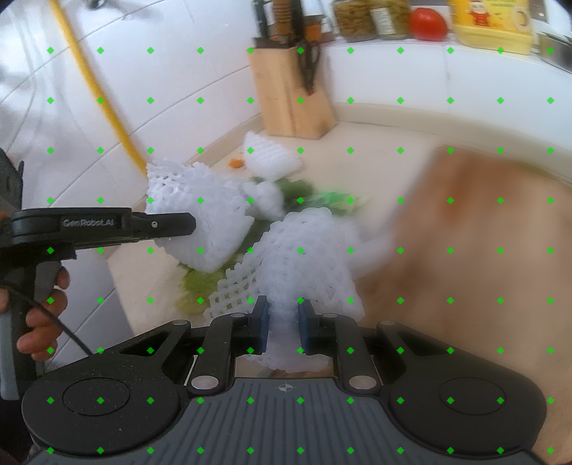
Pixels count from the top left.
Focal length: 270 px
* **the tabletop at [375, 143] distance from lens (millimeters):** 421
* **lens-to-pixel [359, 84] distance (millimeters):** 438
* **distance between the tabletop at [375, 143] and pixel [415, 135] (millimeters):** 78
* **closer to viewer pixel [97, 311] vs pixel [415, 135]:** pixel [415, 135]
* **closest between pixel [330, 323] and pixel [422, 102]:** pixel [330, 323]
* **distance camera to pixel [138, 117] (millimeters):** 420
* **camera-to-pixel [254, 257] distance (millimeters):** 153
